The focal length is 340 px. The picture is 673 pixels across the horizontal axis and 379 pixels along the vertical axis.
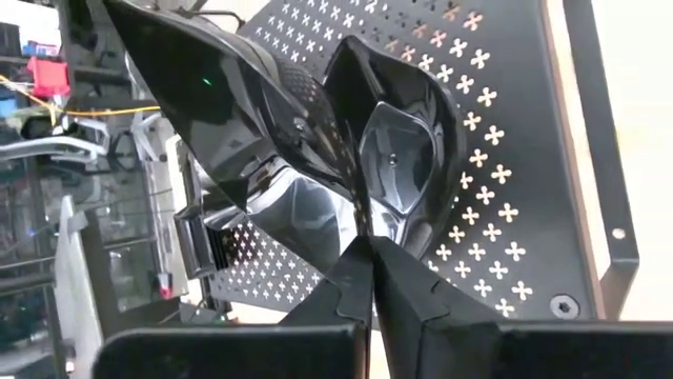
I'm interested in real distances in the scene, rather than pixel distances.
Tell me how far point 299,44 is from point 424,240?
14.3 centimetres

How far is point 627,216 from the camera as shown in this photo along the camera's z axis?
0.215 metres

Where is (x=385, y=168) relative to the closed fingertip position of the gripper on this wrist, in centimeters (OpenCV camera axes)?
(0.9, -2.8, 5.0)

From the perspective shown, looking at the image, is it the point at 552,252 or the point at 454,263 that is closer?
the point at 552,252

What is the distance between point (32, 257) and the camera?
2.845m

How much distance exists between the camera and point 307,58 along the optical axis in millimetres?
210

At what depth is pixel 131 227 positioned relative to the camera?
3663 millimetres

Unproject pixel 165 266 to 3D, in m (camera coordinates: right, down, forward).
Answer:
(-1.828, 0.794, 3.484)

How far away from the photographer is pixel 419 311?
0.061 metres

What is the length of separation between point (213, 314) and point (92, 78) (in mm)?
3398

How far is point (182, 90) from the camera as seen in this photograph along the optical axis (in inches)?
4.09

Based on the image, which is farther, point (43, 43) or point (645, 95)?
point (43, 43)

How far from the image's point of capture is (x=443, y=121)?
0.135m

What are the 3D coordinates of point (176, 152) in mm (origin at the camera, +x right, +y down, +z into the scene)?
(-339, -76, 687)

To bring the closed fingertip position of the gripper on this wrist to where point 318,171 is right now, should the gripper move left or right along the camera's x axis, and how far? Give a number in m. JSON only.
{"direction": "left", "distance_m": 0.019}

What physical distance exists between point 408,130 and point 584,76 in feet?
0.517

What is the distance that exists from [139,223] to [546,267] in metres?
4.235

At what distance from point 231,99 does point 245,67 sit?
1.2 centimetres

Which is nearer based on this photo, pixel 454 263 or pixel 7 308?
pixel 454 263

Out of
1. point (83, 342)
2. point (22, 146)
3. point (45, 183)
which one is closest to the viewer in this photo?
point (83, 342)

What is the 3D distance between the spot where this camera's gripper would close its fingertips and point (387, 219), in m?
0.054

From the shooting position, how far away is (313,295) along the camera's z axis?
0.067m

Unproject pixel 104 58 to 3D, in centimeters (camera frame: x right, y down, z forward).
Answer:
(-219.4, -120.3, 309.7)

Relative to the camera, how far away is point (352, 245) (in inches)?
3.73

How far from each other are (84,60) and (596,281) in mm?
3894

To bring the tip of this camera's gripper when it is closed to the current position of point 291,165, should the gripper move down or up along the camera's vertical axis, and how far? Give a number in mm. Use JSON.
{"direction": "up", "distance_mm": 27}

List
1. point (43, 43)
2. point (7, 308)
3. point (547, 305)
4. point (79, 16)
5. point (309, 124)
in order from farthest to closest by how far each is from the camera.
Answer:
point (7, 308) > point (79, 16) > point (43, 43) > point (547, 305) > point (309, 124)
